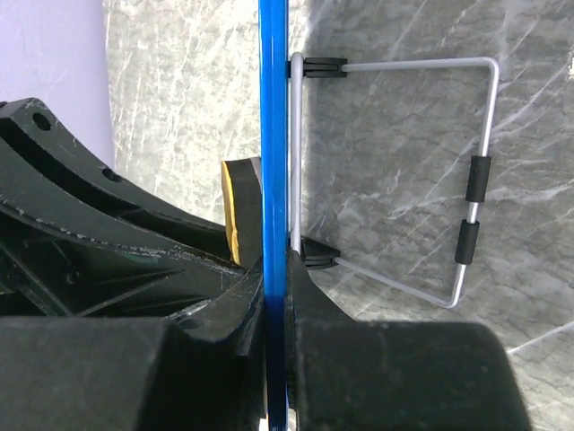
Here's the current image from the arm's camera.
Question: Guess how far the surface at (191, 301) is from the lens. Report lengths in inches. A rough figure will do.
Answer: about 7 in

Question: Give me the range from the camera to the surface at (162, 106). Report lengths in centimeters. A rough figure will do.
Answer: about 47 cm

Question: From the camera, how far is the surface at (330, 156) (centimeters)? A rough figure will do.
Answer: about 28 cm

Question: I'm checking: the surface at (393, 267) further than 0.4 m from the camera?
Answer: no

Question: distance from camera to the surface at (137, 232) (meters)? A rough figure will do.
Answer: about 0.14 m

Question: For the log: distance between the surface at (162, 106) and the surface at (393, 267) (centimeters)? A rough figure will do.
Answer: about 37 cm

